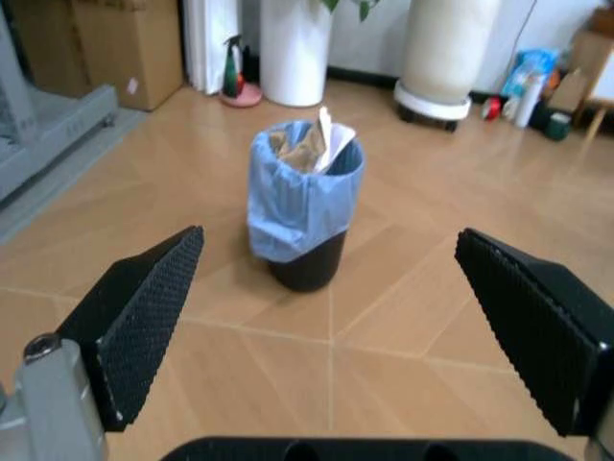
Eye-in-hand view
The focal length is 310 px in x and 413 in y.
Find out if point (124, 151) is farther than 50 centimeters from the camera
(Y/N)
Y
What's the spatial distance between point (444, 137) and point (185, 97) in cm? Number only.
129.0
Give me the depth of point (444, 137). In cm, please. Number only.
154.0
Find the distance between point (317, 327) and the camera. In cm, please. Number only.
69.6
Can you tell me which is farther away, point (447, 321) or point (400, 211)?
point (400, 211)
